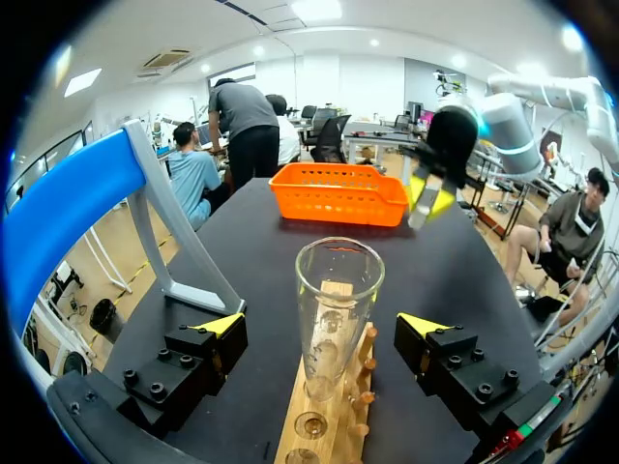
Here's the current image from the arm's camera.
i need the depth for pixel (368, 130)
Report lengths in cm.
179 cm.
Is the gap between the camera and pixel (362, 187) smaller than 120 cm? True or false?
True.
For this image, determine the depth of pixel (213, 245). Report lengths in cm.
39 cm.
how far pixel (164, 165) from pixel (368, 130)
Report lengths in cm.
259 cm.
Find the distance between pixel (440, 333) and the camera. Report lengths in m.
0.07 m.
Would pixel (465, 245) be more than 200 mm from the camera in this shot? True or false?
True.
